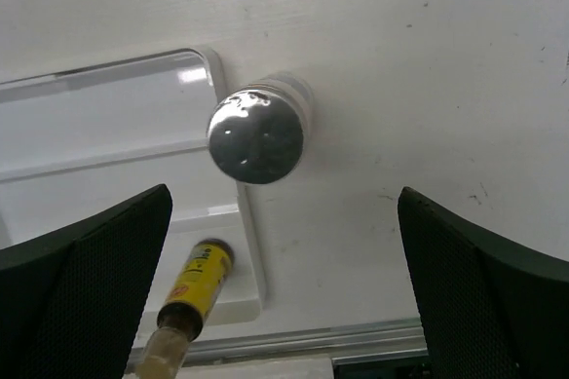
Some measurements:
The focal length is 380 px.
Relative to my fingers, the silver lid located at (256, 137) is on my left.
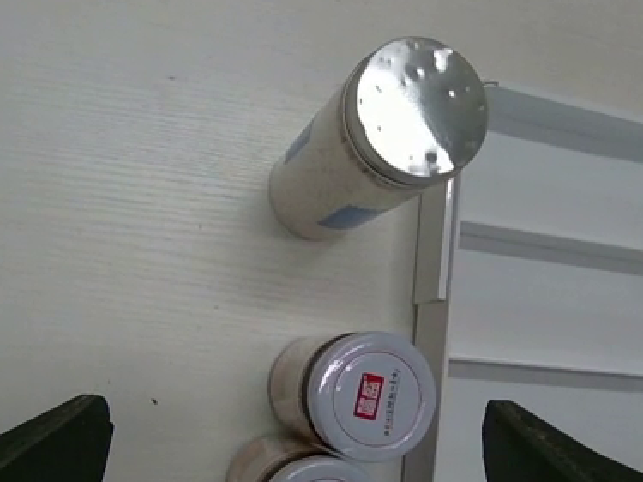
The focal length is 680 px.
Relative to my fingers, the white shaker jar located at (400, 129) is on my right.
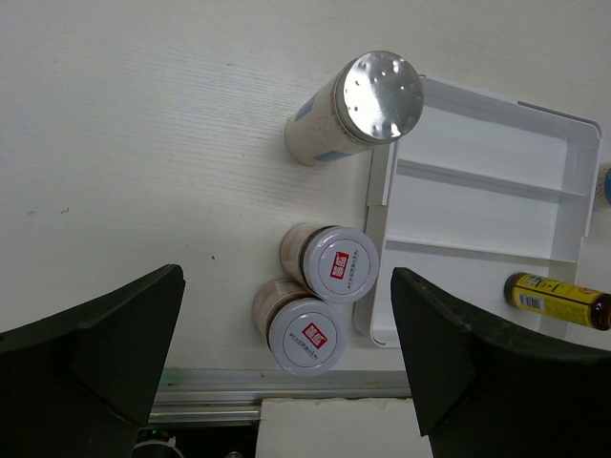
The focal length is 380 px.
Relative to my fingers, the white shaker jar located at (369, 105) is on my right.
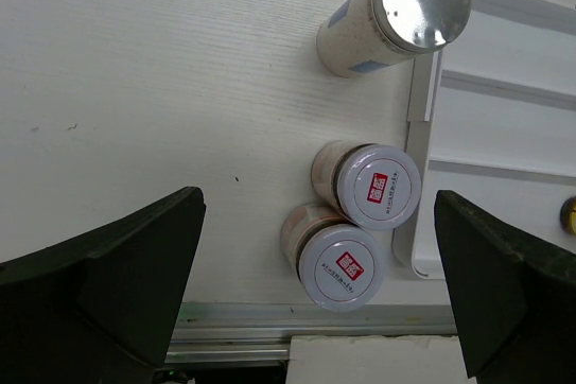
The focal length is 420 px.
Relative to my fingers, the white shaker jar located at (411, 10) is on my right.
